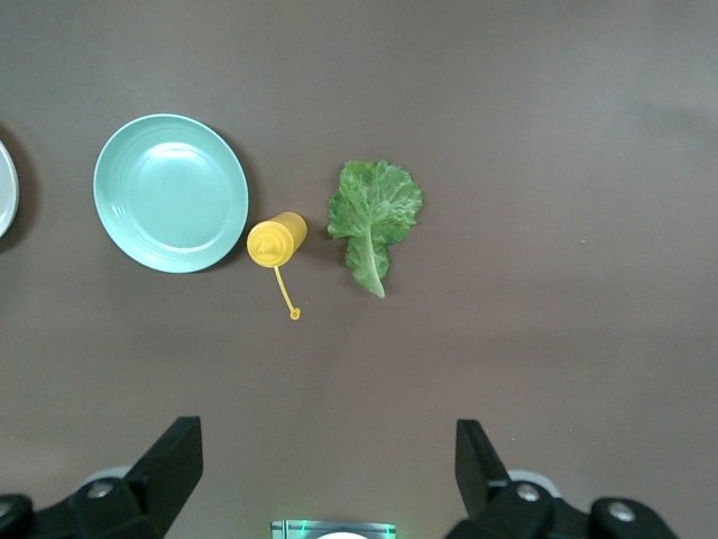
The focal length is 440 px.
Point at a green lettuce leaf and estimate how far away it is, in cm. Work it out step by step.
Pixel: (375, 204)
Edges: (349, 265), (392, 165)
Span in pixels = sqrt((392 - 349)^2 + (265 - 165)^2) = 109 px
Physical span: about 13.9 cm
Depth = focal length * physical span / span in pixels = 440 * 13.9 / 109 = 56.1 cm
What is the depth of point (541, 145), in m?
0.55
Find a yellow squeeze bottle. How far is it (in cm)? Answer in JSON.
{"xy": [275, 238], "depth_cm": 42.8}
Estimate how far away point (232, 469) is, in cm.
66.3
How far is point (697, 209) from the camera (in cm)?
55.7
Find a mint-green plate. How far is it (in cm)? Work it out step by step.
Pixel: (171, 182)
Edges: (171, 115), (171, 272)
Span in pixels = 272 - 115 = 157 px
Physical span: about 19.8 cm
Depth = focal length * physical span / span in pixels = 440 * 19.8 / 157 = 55.5 cm
